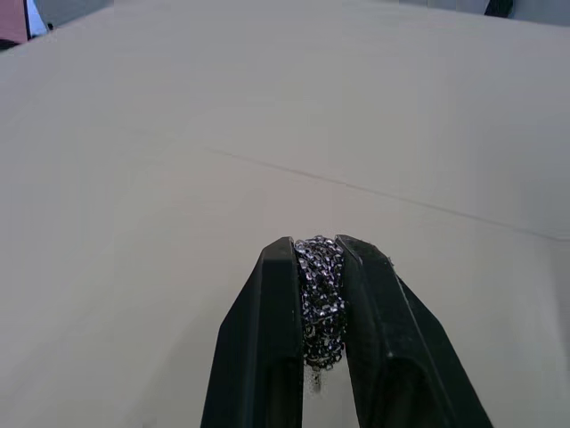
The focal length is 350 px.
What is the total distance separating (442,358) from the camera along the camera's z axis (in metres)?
0.06

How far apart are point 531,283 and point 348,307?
0.14m

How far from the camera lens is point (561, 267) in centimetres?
17.6

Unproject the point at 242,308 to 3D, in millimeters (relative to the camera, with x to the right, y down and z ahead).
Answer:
(-8, 18, 67)

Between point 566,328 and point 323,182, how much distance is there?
138 mm

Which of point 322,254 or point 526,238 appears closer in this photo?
point 322,254

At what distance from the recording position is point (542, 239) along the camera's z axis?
0.19 m

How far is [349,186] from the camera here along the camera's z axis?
21.5cm

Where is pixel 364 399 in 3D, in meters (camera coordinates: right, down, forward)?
(0.015, 0.035, 0.066)

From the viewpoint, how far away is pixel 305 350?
76 millimetres

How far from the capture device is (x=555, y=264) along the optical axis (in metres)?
0.18

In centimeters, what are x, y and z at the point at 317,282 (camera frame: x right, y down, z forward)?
(0.8, 1.5, 7.9)

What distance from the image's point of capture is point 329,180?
219mm

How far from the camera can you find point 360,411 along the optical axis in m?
0.07

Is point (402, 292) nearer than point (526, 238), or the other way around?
point (402, 292)

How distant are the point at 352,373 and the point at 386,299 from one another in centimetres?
2.0

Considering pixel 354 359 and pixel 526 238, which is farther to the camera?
pixel 526 238

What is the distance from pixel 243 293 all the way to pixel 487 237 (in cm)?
16.8

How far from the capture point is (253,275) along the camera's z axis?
7.3 centimetres
